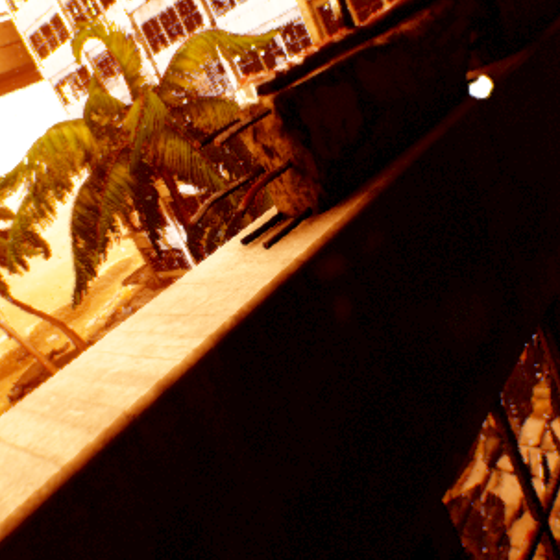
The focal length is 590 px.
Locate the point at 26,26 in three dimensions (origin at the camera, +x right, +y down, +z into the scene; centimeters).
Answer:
(-1499, -1500, 3336)

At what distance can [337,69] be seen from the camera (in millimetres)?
1731

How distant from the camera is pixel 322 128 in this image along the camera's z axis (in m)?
1.68

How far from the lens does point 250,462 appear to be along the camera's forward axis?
129 centimetres

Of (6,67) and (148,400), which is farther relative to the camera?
(6,67)

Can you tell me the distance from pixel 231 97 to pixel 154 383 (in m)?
27.3

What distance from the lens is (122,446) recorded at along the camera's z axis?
108 centimetres

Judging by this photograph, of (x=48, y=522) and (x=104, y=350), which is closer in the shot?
(x=48, y=522)

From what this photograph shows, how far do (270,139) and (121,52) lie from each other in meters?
13.8

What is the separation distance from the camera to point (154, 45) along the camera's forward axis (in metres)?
28.7

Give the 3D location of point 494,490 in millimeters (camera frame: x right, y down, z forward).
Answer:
(4407, 4305, 12777)

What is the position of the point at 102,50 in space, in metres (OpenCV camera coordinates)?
(-9.60, -12.40, 30.67)

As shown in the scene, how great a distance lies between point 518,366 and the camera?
690 inches

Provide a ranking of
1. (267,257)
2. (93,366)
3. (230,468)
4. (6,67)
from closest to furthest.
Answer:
(230,468) → (93,366) → (267,257) → (6,67)

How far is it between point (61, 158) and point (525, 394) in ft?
39.9

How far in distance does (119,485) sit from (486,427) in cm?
1481

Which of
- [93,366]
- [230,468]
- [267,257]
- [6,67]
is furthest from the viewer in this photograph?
[6,67]

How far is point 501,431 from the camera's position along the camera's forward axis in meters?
2.55

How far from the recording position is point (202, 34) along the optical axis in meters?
14.2

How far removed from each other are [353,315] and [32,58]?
1664 inches

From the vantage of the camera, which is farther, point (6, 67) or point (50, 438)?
point (6, 67)

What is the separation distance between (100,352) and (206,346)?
36 centimetres

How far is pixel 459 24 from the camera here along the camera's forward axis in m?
2.28
